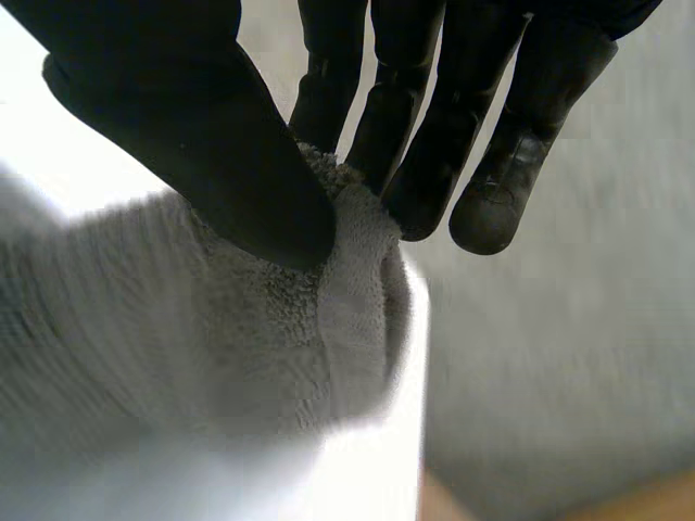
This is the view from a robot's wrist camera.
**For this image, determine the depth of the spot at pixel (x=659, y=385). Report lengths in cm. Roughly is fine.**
It's roughly 69 centimeters from the lens.

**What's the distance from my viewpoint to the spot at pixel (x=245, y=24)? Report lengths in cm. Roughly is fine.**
About 60 centimeters from the camera.

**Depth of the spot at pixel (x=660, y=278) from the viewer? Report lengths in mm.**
619 millimeters.

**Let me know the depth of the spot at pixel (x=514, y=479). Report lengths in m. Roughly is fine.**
Approximately 0.83 meters.

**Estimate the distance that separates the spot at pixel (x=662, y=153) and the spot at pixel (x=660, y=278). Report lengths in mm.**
It comes to 184 millimeters.

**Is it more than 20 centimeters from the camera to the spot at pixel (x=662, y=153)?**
Yes

